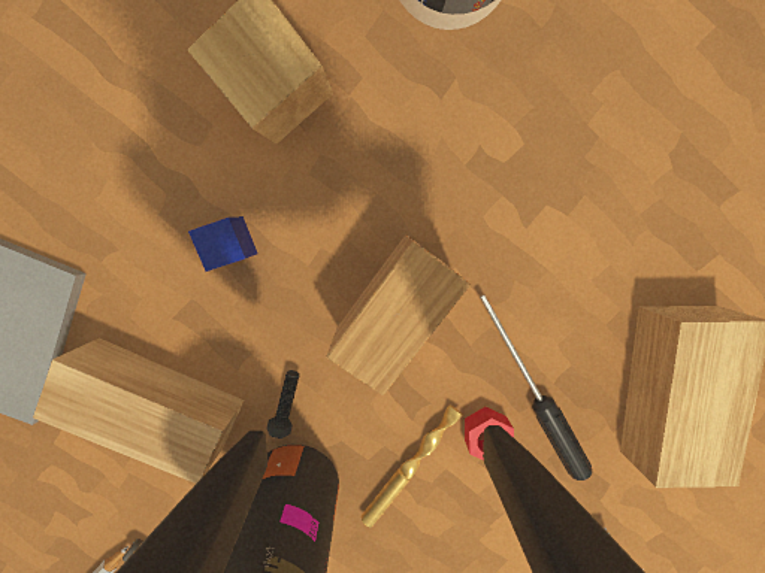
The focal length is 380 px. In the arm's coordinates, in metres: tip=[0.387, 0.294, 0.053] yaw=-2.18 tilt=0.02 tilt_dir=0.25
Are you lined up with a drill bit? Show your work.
Drill bit: at (408, 469)
Going straight down, the gripper lands at: (377, 361)
Offset right in the image ~ 0.018 m
Offset up in the image ~ -0.067 m
Image right, in the arm's axes = (cos(yaw), sin(yaw)) = (cos(-2.18), sin(-2.18)) = (-0.572, -0.820)
Image up, in the arm's axes = (-sin(yaw), cos(yaw)) = (0.820, -0.572)
Move = offset right * image right + offset up * image up = 0.018 * (-0.572, -0.820) + (-0.067) * (0.820, -0.572) = (-0.065, 0.024) m
Goal = tip + move = (0.387, 0.294) + (-0.065, 0.024) = (0.322, 0.318) m
Distance to move = sqrt((-0.065)**2 + 0.024**2) = 0.069 m
Lined up (within 0.02 m)? 0.069 >= 0.02, so no
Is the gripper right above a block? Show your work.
Block: at (395, 315)
Going straight down, the gripper lands at: (377, 361)
Offset right in the image ~ 0.009 m
Offset up in the image ~ 0.042 m
Image right, in the arm's axes = (cos(yaw), sin(yaw)) = (cos(-2.18), sin(-2.18)) = (-0.572, -0.820)
Image up, in the arm's axes = (-sin(yaw), cos(yaw)) = (0.820, -0.572)
Move = offset right * image right + offset up * image up = 0.009 * (-0.572, -0.820) + 0.042 * (0.820, -0.572) = (0.029, -0.031) m
Goal = tip + move = (0.387, 0.294) + (0.029, -0.031) = (0.416, 0.263) m
Distance to move = sqrt(0.029**2 + (-0.031)**2) = 0.042 m
Lined up (within 0.02 m)? 0.042 >= 0.02, so no
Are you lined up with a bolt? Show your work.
Bolt: at (284, 408)
Going straight down, the gripper lands at: (377, 361)
Offset right in the image ~ -0.053 m
Offset up in the image ~ -0.024 m
Image right, in the arm's axes = (cos(yaw), sin(yaw)) = (cos(-2.18), sin(-2.18)) = (-0.572, -0.820)
Image up, in the arm's axes = (-sin(yaw), cos(yaw)) = (0.820, -0.572)
Move = offset right * image right + offset up * image up = -0.053 * (-0.572, -0.820) + (-0.024) * (0.820, -0.572) = (0.011, 0.057) m
Goal = tip + move = (0.387, 0.294) + (0.011, 0.057) = (0.398, 0.351) m
Distance to move = sqrt(0.011**2 + 0.057**2) = 0.058 m
Lined up (within 0.02 m)? 0.058 >= 0.02, so no
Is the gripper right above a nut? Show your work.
Nut: at (477, 426)
Going straight down, the gripper lands at: (377, 361)
Offset right in the image ~ 0.057 m
Offset up in the image ~ -0.035 m
Image right, in the arm's axes = (cos(yaw), sin(yaw)) = (cos(-2.18), sin(-2.18)) = (-0.572, -0.820)
Image up, in the arm's axes = (-sin(yaw), cos(yaw)) = (0.820, -0.572)
Move = offset right * image right + offset up * image up = 0.057 * (-0.572, -0.820) + (-0.035) * (0.820, -0.572) = (-0.061, -0.027) m
Goal = tip + move = (0.387, 0.294) + (-0.061, -0.027) = (0.326, 0.267) m
Distance to move = sqrt((-0.061)**2 + (-0.027)**2) = 0.067 m
Lined up (within 0.02 m)? 0.067 >= 0.02, so no
